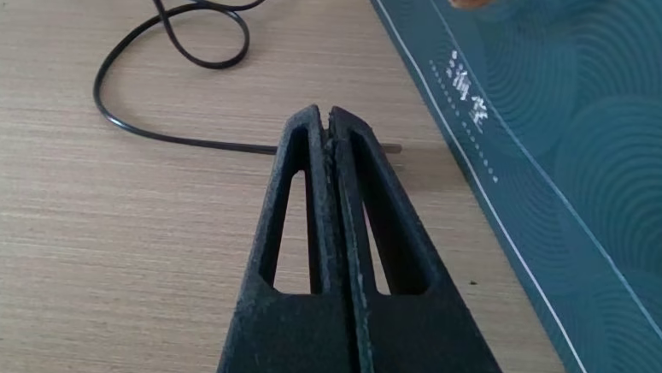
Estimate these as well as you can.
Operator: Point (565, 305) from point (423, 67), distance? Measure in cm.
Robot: about 16.0 centimetres
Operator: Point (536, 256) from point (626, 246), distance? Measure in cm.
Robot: about 5.9 centimetres
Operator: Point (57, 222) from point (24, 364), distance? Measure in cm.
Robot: about 7.2 centimetres
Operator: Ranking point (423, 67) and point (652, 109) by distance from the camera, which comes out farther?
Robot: point (423, 67)
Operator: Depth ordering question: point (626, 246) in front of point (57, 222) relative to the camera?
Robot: yes
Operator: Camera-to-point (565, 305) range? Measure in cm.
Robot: about 24.1 centimetres
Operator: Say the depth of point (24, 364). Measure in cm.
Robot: about 22.4 centimetres
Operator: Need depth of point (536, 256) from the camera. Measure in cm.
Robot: about 25.5 centimetres
